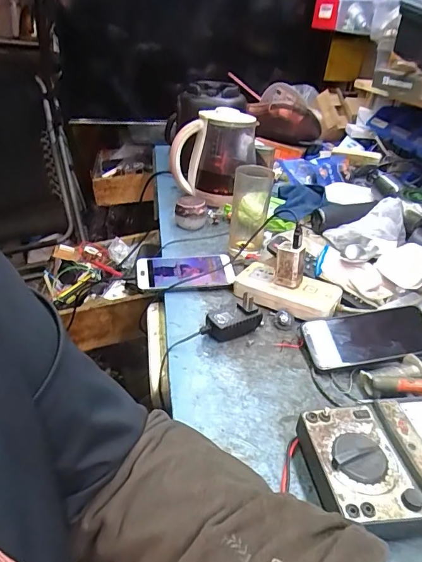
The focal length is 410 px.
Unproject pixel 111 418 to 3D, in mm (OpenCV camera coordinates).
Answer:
(-71, 98, 293)

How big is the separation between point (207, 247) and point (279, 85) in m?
0.813

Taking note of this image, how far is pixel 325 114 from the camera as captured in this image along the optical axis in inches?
52.17

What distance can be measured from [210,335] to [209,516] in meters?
0.287

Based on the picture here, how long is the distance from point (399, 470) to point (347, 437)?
0.159 feet

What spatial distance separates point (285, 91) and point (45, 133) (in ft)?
3.690

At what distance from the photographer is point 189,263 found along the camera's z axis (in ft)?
2.228

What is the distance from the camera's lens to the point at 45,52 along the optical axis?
179.7cm

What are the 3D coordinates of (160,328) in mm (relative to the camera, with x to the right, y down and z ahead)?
(-73, 68, 593)

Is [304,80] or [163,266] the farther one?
[304,80]

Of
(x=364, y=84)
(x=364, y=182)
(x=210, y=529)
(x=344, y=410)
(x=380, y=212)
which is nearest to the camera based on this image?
(x=210, y=529)

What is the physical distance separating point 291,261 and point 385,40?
70.4 centimetres

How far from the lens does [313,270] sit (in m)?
0.638

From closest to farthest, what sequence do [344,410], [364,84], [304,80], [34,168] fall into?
1. [344,410]
2. [364,84]
3. [304,80]
4. [34,168]

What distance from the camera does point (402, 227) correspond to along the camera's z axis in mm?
785

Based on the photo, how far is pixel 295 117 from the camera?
117.5cm

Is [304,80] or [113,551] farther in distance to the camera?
[304,80]

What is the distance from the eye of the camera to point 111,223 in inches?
80.50

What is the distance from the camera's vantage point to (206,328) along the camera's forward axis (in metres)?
0.537

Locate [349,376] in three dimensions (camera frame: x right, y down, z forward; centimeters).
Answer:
(16.8, 11.6, 50.2)

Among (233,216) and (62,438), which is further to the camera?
(233,216)

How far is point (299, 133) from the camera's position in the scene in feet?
4.053
